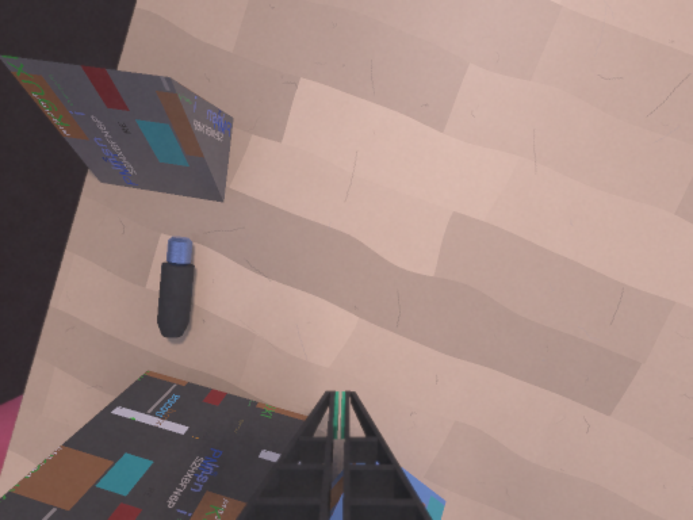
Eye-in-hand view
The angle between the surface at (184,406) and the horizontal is 79 degrees.
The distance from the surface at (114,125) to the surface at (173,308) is 9 cm.
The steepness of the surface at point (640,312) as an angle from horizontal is 0 degrees.
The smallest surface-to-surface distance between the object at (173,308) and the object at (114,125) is 2 cm.
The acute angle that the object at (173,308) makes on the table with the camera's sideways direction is 82 degrees.
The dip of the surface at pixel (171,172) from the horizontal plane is 52 degrees.
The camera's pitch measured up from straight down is 9 degrees.
